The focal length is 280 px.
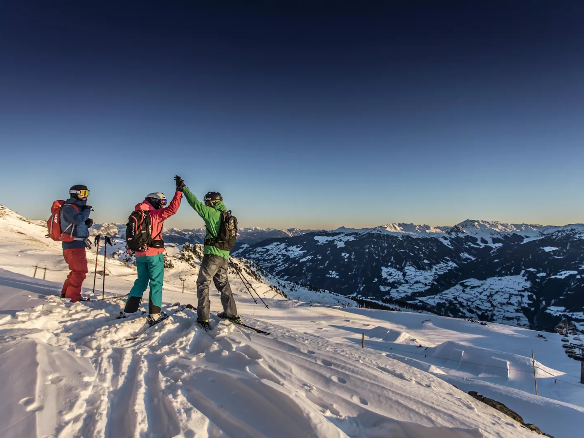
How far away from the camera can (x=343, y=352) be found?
710 centimetres

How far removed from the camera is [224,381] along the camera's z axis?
4.05 m

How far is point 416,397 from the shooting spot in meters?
4.78

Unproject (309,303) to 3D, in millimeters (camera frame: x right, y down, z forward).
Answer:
(3329, 16230, 53350)

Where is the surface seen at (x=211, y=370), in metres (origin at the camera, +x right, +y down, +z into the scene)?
(-1.23, 2.33, 4.30)

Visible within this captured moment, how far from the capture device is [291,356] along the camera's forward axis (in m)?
5.65

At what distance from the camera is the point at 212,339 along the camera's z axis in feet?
19.1

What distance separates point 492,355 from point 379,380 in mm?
33977

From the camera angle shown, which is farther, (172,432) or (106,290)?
(106,290)

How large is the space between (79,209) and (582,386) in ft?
141

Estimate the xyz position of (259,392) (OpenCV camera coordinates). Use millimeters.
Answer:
(-426, 2292, 3692)

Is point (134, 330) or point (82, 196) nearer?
point (134, 330)

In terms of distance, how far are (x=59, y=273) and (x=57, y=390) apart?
30772mm

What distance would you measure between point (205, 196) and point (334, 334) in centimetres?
2822

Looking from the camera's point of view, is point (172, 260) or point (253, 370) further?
point (172, 260)

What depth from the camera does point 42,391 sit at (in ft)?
9.89

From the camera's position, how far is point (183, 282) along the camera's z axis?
133 feet

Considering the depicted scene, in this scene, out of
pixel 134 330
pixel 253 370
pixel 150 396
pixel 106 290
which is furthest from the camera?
pixel 106 290

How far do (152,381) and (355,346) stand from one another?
21.2ft

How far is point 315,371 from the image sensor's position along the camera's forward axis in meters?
5.10

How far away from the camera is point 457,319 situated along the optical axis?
2238 inches

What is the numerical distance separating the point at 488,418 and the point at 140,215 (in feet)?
25.8

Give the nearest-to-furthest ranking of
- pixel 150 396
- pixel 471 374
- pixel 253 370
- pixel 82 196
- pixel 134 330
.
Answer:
pixel 150 396, pixel 253 370, pixel 134 330, pixel 82 196, pixel 471 374
